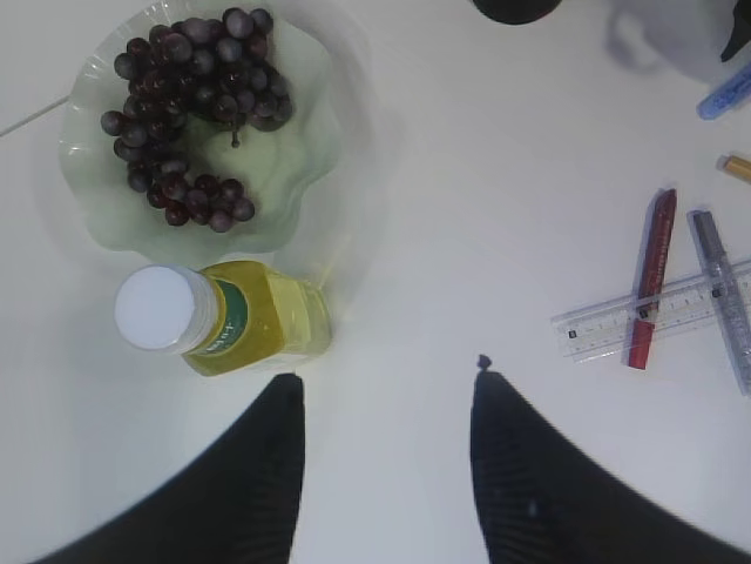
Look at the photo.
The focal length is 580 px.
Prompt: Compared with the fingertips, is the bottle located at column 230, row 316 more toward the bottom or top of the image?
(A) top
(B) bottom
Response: A

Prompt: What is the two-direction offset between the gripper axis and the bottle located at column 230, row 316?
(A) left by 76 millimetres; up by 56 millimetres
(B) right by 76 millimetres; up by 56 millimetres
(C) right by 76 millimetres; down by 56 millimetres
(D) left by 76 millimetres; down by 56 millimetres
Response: D

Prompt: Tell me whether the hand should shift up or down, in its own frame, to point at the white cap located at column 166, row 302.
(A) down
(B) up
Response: A

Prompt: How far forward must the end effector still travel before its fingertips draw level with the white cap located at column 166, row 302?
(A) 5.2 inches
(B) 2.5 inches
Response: A

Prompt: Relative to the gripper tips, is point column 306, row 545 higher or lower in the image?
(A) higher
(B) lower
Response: B

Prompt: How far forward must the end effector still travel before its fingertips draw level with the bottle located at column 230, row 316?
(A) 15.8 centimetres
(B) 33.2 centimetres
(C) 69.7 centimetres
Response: A

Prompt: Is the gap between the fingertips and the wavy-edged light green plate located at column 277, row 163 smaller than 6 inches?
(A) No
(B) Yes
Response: A

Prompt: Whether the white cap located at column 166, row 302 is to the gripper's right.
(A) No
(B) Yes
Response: A

